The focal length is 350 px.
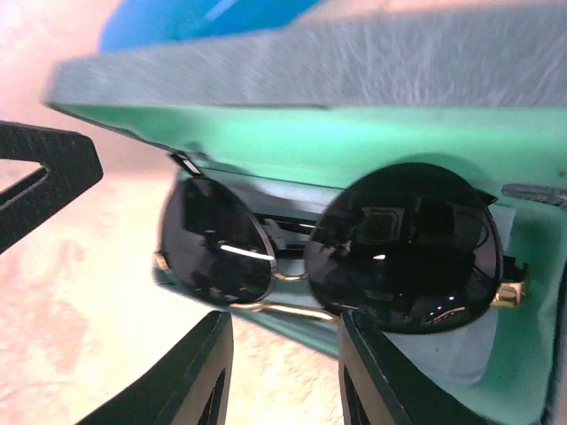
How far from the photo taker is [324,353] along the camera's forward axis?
124mm

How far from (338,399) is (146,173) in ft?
0.54

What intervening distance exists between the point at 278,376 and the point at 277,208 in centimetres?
7.1

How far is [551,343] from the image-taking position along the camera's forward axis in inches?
3.56

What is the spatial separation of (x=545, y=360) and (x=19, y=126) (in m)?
0.16

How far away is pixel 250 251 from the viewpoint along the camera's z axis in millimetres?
134

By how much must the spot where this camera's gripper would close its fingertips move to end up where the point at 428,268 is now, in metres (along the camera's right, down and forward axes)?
(0.042, -0.016, 0.006)

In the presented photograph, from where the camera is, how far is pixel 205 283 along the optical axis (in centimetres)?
14.5

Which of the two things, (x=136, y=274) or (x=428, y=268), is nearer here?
(x=428, y=268)

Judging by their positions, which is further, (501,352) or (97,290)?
(97,290)

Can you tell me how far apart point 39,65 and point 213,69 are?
1.113 feet

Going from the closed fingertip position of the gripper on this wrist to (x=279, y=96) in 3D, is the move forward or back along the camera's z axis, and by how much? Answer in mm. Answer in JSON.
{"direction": "back", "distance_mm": 29}

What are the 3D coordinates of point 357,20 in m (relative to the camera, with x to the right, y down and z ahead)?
(0.013, -0.033, 0.061)

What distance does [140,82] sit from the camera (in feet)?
0.29

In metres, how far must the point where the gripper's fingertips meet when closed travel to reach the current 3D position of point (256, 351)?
0.07

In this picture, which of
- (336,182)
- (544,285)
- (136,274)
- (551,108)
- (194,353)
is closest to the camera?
(551,108)

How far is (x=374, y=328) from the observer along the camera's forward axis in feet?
0.26

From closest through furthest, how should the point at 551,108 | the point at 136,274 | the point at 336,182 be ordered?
the point at 551,108
the point at 336,182
the point at 136,274

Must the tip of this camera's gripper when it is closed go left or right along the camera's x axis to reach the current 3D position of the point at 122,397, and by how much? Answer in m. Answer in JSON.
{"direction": "left", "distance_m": 0.026}

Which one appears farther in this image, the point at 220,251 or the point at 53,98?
the point at 220,251

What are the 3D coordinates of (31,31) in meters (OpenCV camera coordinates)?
(-0.252, -0.179, 0.343)

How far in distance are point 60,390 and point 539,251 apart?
268mm

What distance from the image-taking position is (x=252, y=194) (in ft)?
0.50

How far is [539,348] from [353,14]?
148 millimetres

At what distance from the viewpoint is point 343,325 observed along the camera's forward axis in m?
0.09

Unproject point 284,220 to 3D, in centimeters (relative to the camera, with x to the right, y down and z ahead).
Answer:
(0.0, 0.4, 14.7)

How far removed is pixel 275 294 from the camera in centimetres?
13.7
